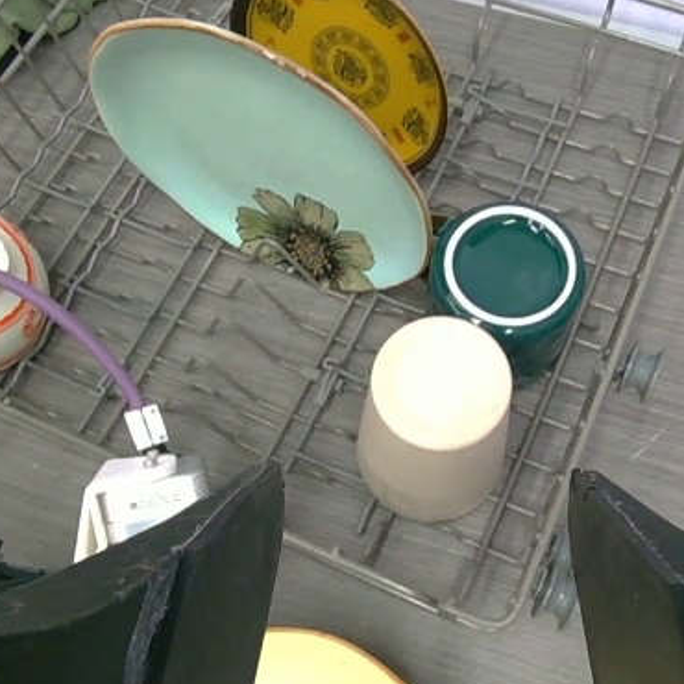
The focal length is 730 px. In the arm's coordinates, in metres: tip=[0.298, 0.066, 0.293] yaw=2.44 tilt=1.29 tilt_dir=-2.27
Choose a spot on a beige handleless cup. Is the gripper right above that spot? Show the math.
Beige handleless cup: pixel (433, 415)
Going straight down, the gripper lands at: (443, 632)
Gap right in the picture ≈ -0.002 m
Gap up in the picture ≈ 0.073 m
Picture right, in the arm's axes = (cos(yaw), sin(yaw)) = (cos(2.44), sin(2.44)) = (-0.764, 0.645)
Picture up, in the arm's axes = (-sin(yaw), cos(yaw)) = (-0.645, -0.764)
Move = gap right × picture right + gap up × picture up = -0.002 × (-0.764, 0.645) + 0.073 × (-0.645, -0.764) = (-0.046, -0.057) m
Target = tip + move = (0.298, 0.066) + (-0.046, -0.057) = (0.252, 0.009) m
Length of the move = √((-0.046)² + (-0.057)²) = 0.073 m
Lined up (within 0.02 m)? 0.073 ≥ 0.02, so no
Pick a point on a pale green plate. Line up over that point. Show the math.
Pale green plate: pixel (250, 150)
Going straight down, the gripper lands at: (443, 632)
Gap right in the picture ≈ -0.105 m
Gap up in the picture ≈ 0.244 m
Picture right, in the arm's axes = (cos(yaw), sin(yaw)) = (cos(2.44), sin(2.44)) = (-0.764, 0.645)
Picture up, in the arm's axes = (-sin(yaw), cos(yaw)) = (-0.645, -0.764)
Move = gap right × picture right + gap up × picture up = -0.105 × (-0.764, 0.645) + 0.244 × (-0.645, -0.764) = (-0.077, -0.254) m
Target = tip + move = (0.298, 0.066) + (-0.077, -0.254) = (0.221, -0.188) m
Length of the move = √((-0.077)² + (-0.254)²) = 0.265 m
Already lined up (within 0.02 m)? 0.265 ≥ 0.02, so no
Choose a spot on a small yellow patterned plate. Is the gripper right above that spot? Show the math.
Small yellow patterned plate: pixel (344, 47)
Going straight down, the gripper lands at: (443, 632)
Gap right in the picture ≈ -0.059 m
Gap up in the picture ≈ 0.334 m
Picture right, in the arm's axes = (cos(yaw), sin(yaw)) = (cos(2.44), sin(2.44)) = (-0.764, 0.645)
Picture up, in the arm's axes = (-sin(yaw), cos(yaw)) = (-0.645, -0.764)
Move = gap right × picture right + gap up × picture up = -0.059 × (-0.764, 0.645) + 0.334 × (-0.645, -0.764) = (-0.170, -0.293) m
Target = tip + move = (0.298, 0.066) + (-0.170, -0.293) = (0.128, -0.227) m
Length of the move = √((-0.170)² + (-0.293)²) = 0.339 m
Lined up (within 0.02 m)? 0.339 ≥ 0.02, so no
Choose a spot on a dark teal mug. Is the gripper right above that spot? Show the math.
Dark teal mug: pixel (507, 274)
Going straight down, the gripper lands at: (443, 632)
Gap right in the picture ≈ 0.035 m
Gap up in the picture ≈ 0.169 m
Picture right, in the arm's axes = (cos(yaw), sin(yaw)) = (cos(2.44), sin(2.44)) = (-0.764, 0.645)
Picture up, in the arm's axes = (-sin(yaw), cos(yaw)) = (-0.645, -0.764)
Move = gap right × picture right + gap up × picture up = 0.035 × (-0.764, 0.645) + 0.169 × (-0.645, -0.764) = (-0.136, -0.107) m
Target = tip + move = (0.298, 0.066) + (-0.136, -0.107) = (0.162, -0.041) m
Length of the move = √((-0.136)² + (-0.107)²) = 0.173 m
Lined up (within 0.02 m)? 0.173 ≥ 0.02, so no
